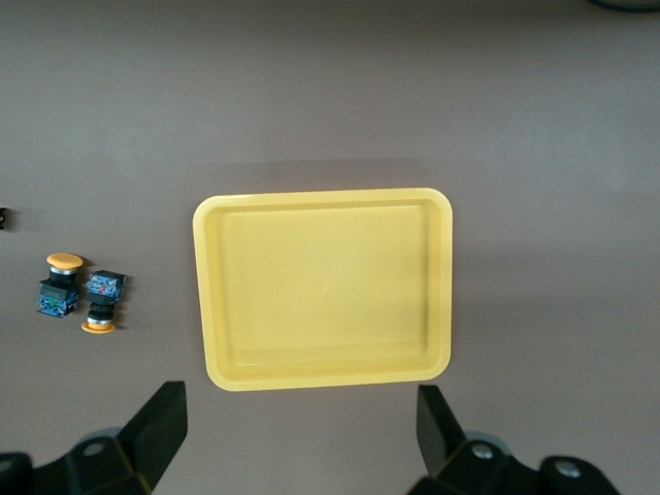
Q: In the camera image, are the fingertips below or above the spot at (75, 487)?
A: above
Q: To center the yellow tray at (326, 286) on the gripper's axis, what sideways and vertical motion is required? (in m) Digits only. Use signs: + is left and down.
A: (-0.006, 0.037)
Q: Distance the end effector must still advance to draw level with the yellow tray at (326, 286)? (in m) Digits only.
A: 0.389
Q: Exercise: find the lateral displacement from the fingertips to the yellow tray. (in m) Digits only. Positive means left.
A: -0.006
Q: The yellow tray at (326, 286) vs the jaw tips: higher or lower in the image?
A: higher
